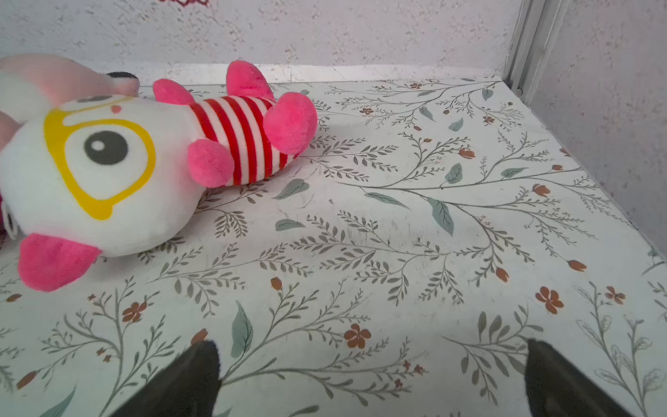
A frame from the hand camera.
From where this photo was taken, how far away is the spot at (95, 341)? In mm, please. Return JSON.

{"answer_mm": 210}

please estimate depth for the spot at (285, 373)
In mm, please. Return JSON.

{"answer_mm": 187}

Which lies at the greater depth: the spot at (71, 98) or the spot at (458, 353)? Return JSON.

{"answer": "spot at (71, 98)"}

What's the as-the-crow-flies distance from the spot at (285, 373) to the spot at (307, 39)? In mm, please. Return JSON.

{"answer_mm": 391}

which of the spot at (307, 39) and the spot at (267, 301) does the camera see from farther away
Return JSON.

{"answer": "spot at (307, 39)"}

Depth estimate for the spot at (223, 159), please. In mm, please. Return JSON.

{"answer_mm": 219}

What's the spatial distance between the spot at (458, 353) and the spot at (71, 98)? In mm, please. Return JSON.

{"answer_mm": 326}

